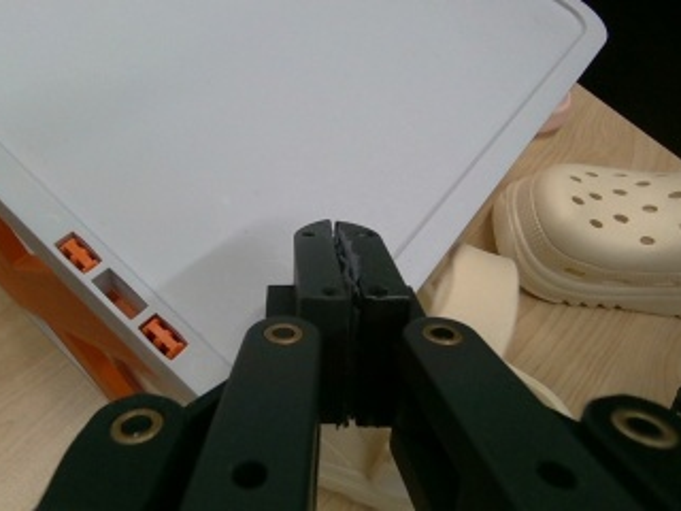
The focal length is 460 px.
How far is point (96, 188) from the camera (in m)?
0.111
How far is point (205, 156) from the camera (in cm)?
12.4
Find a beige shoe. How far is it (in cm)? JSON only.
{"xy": [618, 237], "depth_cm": 30.1}
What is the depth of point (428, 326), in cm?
7.6
